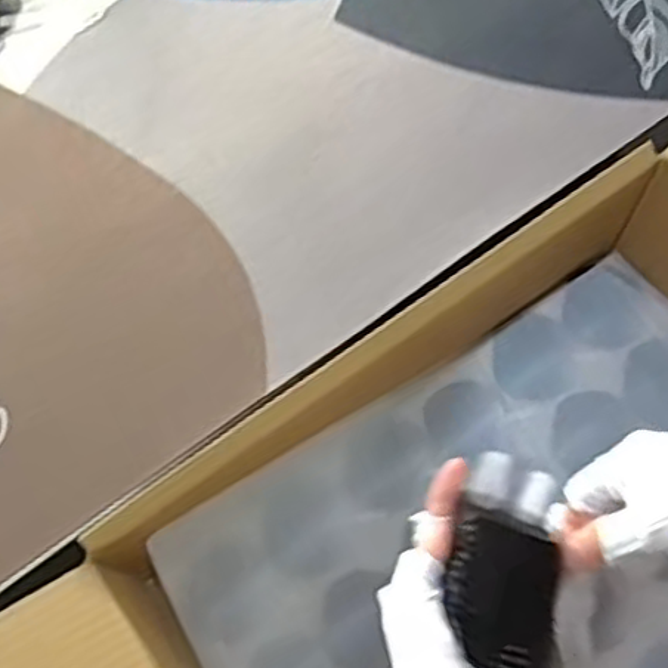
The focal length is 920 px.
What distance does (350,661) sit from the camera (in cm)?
58.8

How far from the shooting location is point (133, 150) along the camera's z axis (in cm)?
58.0

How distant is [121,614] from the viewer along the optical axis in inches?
18.93

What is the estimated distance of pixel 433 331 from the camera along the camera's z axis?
22.35 inches

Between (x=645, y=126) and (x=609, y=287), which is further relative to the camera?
(x=609, y=287)

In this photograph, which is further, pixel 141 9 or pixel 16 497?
pixel 141 9

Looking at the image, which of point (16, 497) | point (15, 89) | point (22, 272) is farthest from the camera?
point (15, 89)

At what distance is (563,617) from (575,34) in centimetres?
36.7

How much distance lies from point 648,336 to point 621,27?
21.0 cm

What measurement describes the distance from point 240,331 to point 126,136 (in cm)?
15.5

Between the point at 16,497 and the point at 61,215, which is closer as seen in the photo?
the point at 16,497

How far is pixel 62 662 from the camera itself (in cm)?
46.8

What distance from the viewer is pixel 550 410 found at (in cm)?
63.8

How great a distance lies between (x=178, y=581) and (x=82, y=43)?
14.19 inches

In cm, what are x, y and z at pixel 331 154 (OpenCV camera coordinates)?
(-0.1, -11.2, 57.1)

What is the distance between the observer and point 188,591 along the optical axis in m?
0.567

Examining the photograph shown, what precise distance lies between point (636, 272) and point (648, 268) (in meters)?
0.013

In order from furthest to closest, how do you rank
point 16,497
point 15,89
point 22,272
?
point 15,89
point 22,272
point 16,497

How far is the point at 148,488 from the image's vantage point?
50.4cm

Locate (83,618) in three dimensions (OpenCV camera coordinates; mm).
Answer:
(-130, 148, 478)

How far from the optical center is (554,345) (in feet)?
2.147

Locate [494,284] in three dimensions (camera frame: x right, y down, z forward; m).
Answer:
(0.101, -0.031, 0.574)

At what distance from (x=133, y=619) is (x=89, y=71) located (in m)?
0.352
